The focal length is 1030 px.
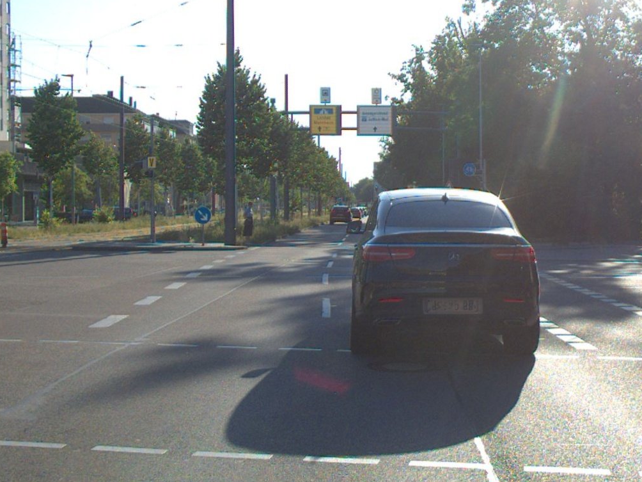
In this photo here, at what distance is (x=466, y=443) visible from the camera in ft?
23.2

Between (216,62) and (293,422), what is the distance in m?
39.7

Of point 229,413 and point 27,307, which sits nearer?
point 229,413

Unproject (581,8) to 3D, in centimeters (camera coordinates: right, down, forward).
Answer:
(1520, -1293, 5891)

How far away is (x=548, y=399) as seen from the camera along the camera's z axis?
8.49 metres

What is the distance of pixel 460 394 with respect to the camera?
28.9 ft

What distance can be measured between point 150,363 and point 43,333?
3.00 meters

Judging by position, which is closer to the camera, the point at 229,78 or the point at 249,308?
the point at 249,308

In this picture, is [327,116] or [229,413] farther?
[327,116]

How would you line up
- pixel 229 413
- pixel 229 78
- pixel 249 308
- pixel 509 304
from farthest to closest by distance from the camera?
pixel 229 78 > pixel 249 308 > pixel 509 304 > pixel 229 413

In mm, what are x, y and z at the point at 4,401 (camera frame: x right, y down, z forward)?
(-2529, 1218, 8614)

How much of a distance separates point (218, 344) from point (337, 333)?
1.67 meters

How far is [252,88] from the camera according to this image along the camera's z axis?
148 ft

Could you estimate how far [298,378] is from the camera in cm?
950

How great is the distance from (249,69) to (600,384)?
37887 mm

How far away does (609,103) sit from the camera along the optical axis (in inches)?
2072

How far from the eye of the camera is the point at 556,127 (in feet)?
158

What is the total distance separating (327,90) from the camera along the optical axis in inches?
2400

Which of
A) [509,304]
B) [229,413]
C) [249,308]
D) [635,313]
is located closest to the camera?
[229,413]

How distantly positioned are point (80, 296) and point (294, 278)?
5415 millimetres

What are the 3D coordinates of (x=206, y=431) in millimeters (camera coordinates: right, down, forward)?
(-819, 1308, 7620)

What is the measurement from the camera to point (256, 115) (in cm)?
4644

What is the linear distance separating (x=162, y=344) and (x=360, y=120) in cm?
4971
